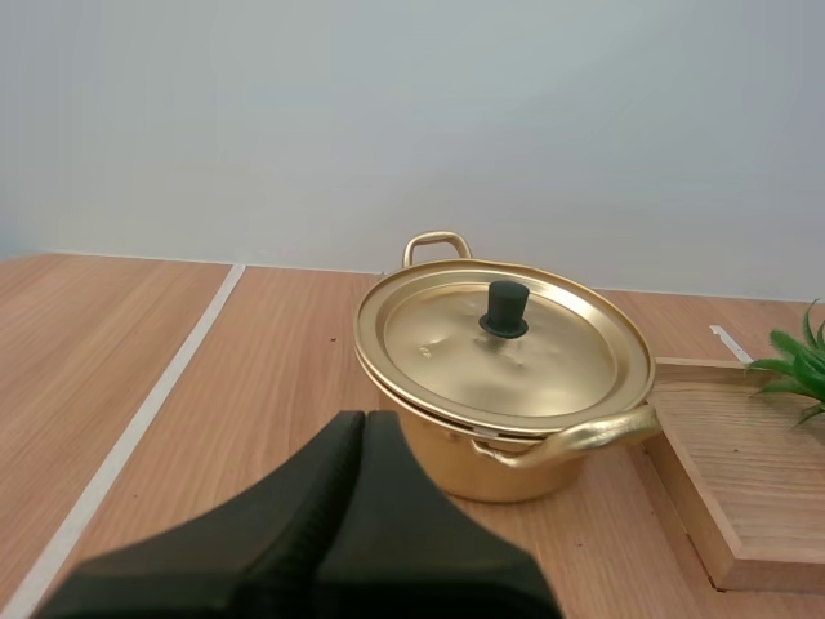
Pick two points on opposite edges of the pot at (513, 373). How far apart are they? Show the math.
True span ≈ 18.8 cm
Edges: (434, 233), (573, 478)
Span in the image = sqrt((573 - 434)^2 + (478 - 233)^2) = 282 px
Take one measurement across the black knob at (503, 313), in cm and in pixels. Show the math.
True span ≈ 3.1 cm
Edges: (503, 337), (505, 281)
Span in the image = sqrt((505 - 503)^2 + (337 - 281)^2) = 56 px
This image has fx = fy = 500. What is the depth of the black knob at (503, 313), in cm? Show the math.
Distance from the camera = focal length * true span / span in the image = 500 * 3.1 / 56 = 27.7 cm
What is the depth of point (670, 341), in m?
0.432
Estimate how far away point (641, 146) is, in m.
0.433
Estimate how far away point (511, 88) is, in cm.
40.7
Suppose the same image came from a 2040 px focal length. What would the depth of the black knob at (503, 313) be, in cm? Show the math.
Distance from the camera = focal length * true span / span in the image = 2040 * 3.1 / 56 = 112.9 cm
